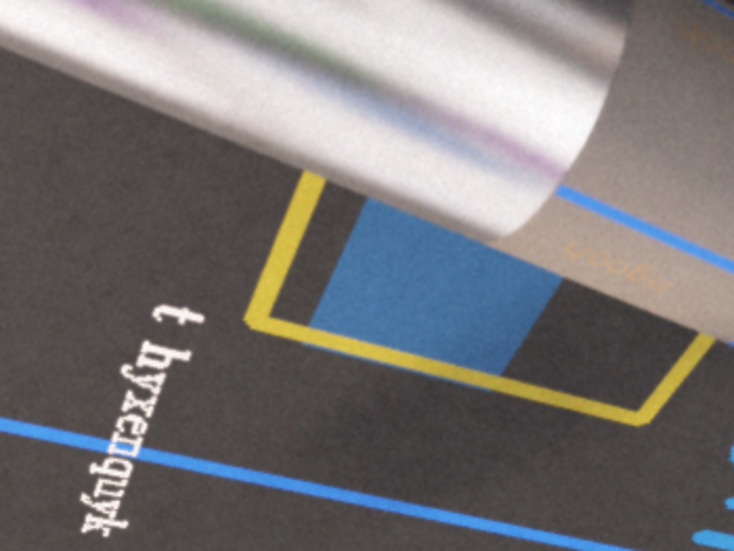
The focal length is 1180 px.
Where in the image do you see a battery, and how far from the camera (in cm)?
[493,78], 6.6 cm

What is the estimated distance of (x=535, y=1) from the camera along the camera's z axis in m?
0.066

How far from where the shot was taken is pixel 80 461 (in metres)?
0.120

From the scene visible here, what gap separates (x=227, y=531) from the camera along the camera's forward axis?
128 millimetres

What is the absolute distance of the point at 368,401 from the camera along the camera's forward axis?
113 millimetres
